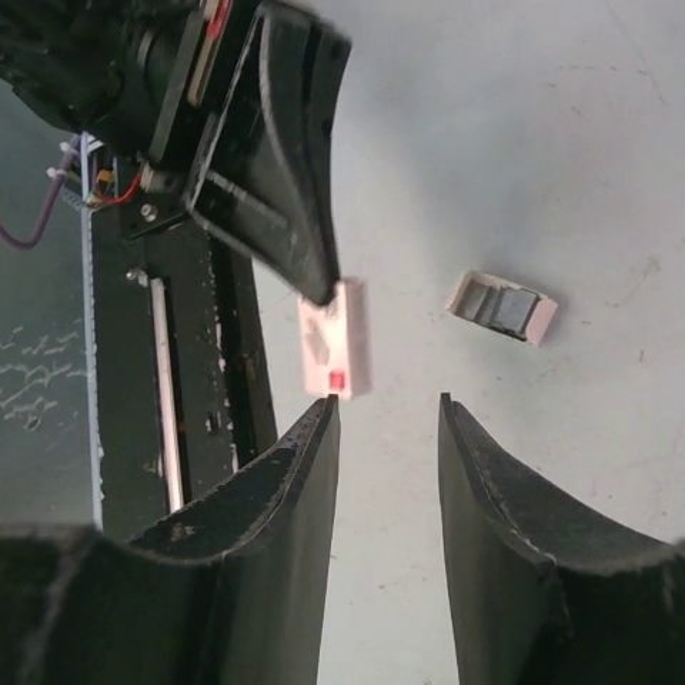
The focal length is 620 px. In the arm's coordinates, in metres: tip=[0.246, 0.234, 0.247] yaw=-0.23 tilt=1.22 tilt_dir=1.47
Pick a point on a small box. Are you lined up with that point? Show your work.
Small box: at (336, 341)
Where the gripper would land, going straight down: (525, 486)
Offset right in the image ~ -0.065 m
Offset up in the image ~ 0.058 m
Image right, in the arm's axes = (cos(yaw), sin(yaw)) = (cos(-0.23), sin(-0.23)) = (0.974, -0.228)
Image up, in the arm's axes = (-sin(yaw), cos(yaw)) = (0.228, 0.974)
Move = offset right * image right + offset up * image up = -0.065 * (0.974, -0.228) + 0.058 * (0.228, 0.974) = (-0.050, 0.071) m
Goal = tip + move = (0.246, 0.234) + (-0.050, 0.071) = (0.196, 0.305) m
Length of the move = sqrt((-0.050)**2 + 0.071**2) = 0.087 m
Lined up (within 0.02 m)? 0.087 >= 0.02, so no
